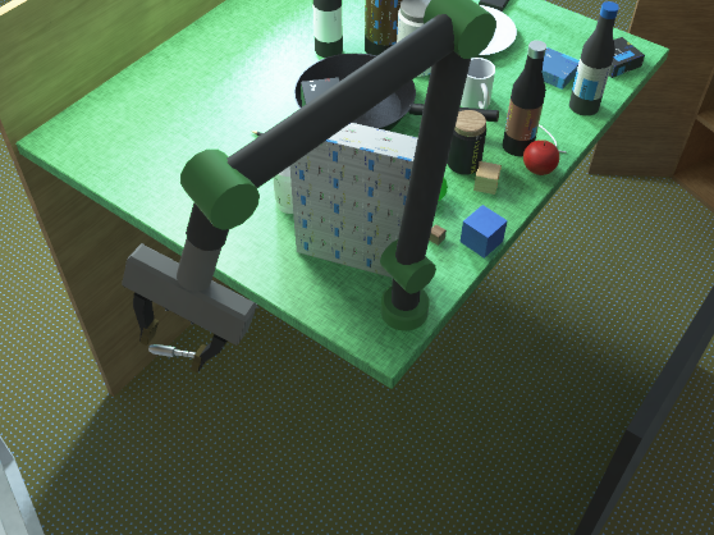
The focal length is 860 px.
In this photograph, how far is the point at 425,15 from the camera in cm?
100.4

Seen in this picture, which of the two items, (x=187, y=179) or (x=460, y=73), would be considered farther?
(x=460, y=73)

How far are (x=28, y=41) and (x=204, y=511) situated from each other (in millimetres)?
1199

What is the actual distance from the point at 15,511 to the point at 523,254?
161.4cm

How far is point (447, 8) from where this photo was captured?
0.982 m

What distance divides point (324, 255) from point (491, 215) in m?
0.292

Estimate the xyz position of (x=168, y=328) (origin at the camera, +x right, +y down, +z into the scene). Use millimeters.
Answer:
(-531, 171, 2421)

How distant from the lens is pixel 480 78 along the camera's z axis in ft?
5.421

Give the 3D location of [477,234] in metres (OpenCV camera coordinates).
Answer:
(0.203, -0.055, 1.442)

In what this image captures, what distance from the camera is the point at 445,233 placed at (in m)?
1.486

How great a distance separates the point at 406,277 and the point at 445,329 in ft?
4.144

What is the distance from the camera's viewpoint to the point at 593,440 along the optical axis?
2280 millimetres

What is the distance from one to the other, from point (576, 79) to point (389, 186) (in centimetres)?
59.3

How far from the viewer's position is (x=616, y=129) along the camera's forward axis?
275.6 centimetres

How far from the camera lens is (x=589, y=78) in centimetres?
163.5

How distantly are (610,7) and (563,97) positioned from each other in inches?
9.28

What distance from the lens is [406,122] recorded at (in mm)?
1689

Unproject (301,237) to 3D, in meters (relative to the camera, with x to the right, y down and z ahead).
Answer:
(-0.093, -0.051, 1.439)

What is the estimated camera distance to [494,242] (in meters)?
1.463
